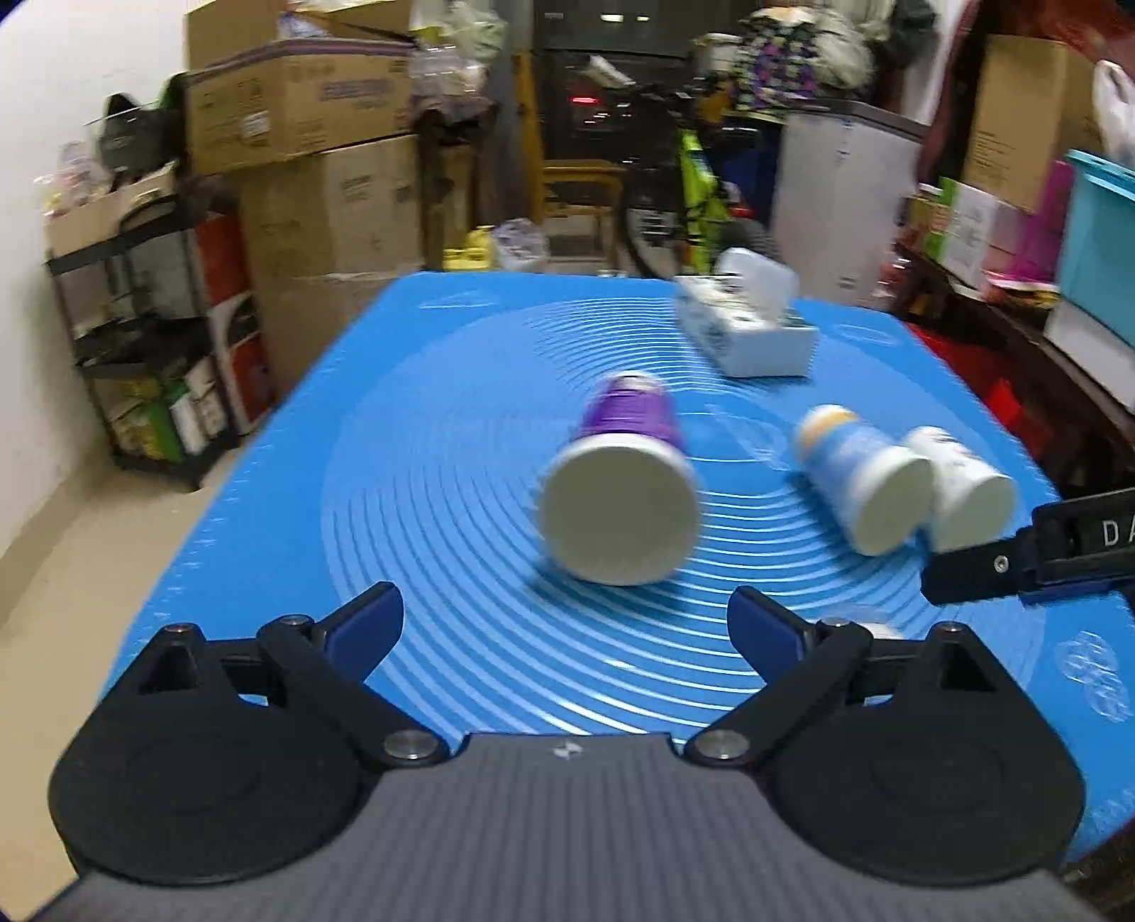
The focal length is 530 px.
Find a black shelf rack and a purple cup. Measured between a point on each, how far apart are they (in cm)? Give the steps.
Black shelf rack: at (142, 334), depth ≈ 72.7 cm
Purple cup: at (625, 483), depth ≈ 23.3 cm
Difference in the image plane ≈ 85.2 cm
Depth difference = 72.7 - 23.3 = 49.4 cm
Distance = √(difference in the image plane² + depth difference²) = √(85.2² + 49.4²) = 98.5 cm
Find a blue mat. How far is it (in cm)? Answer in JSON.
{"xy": [440, 454], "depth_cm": 34.6}
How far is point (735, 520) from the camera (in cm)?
30.6
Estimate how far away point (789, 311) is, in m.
0.447
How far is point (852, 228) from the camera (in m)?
1.289
